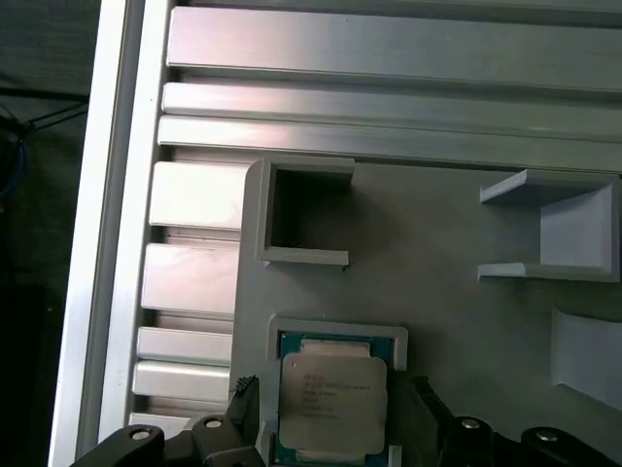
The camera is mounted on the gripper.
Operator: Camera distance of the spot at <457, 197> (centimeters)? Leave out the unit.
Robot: 17
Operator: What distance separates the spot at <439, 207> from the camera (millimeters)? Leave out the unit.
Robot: 175
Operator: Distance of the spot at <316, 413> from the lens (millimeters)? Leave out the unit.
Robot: 154
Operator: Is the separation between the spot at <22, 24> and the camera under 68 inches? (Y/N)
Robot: Y
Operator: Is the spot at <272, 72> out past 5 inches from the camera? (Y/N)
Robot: Y
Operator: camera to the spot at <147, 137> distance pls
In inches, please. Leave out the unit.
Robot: 7
